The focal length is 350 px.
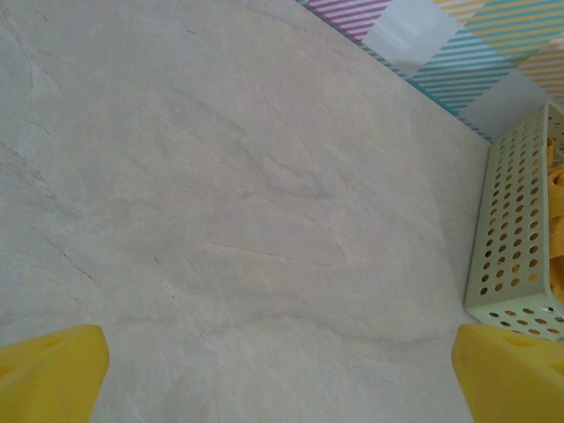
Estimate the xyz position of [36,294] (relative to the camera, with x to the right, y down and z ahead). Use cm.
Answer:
(-13.9, 4.7, 19.8)

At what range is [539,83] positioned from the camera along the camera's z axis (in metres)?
0.429

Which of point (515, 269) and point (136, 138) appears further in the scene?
point (515, 269)

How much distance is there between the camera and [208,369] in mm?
219

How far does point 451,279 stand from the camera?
34.0cm

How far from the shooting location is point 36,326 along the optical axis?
19.2 centimetres

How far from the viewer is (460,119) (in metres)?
0.500

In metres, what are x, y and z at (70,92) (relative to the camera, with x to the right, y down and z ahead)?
(-0.154, -0.090, 0.257)

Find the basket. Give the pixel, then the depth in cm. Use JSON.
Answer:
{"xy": [507, 238], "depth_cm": 33.2}

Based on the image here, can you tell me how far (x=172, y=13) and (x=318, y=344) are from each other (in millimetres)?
328

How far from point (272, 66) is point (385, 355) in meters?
0.294

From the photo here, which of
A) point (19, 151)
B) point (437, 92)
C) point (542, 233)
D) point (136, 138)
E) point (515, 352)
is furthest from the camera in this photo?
point (437, 92)

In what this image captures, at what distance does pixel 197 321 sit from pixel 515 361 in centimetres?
19.1

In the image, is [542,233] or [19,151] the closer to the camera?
[19,151]

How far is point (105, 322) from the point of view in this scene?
0.206 metres

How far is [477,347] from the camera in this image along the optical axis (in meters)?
0.087

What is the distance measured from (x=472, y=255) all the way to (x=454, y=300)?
0.219 feet

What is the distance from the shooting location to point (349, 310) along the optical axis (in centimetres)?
27.9
